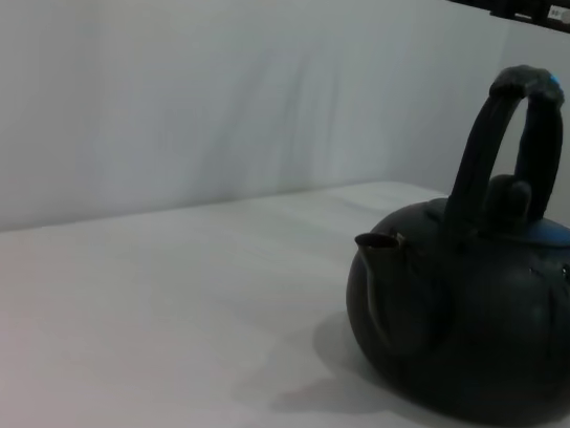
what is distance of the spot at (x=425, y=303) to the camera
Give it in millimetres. About 285 mm.
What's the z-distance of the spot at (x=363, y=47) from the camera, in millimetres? About 703 mm.
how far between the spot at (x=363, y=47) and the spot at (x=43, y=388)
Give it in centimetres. About 52.7 cm.
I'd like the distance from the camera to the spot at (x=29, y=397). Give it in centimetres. About 27.9 cm.
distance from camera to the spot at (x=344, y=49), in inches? About 26.8 in.
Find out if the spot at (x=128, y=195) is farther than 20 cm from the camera Yes.
